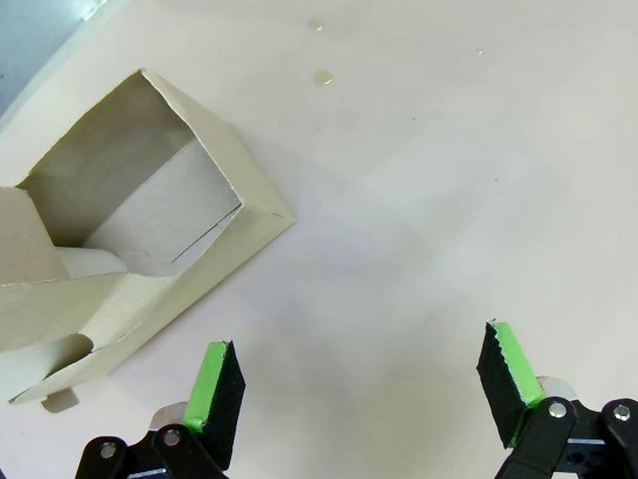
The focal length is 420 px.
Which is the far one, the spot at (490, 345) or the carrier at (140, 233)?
the carrier at (140, 233)
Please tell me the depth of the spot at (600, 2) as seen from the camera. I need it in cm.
about 22.1cm
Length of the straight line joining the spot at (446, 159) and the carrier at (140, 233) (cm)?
about 20.3cm
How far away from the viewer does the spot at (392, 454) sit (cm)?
about 23.0cm
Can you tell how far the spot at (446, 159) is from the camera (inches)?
about 9.3in
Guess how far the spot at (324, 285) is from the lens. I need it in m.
about 0.244m
